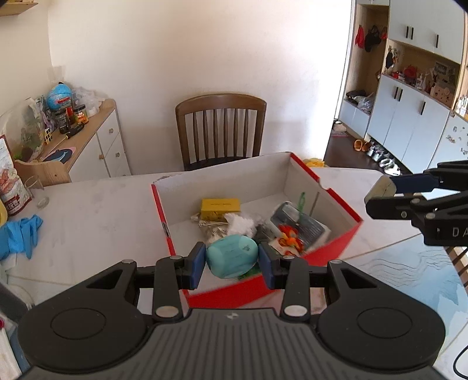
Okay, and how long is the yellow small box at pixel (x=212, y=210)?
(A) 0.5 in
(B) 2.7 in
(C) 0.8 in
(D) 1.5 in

B

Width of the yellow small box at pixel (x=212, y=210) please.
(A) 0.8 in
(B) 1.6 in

B

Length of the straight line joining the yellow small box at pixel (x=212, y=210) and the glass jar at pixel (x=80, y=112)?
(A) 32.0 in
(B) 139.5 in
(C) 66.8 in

A

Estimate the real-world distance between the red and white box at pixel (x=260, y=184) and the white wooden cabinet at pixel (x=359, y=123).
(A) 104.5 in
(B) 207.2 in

A

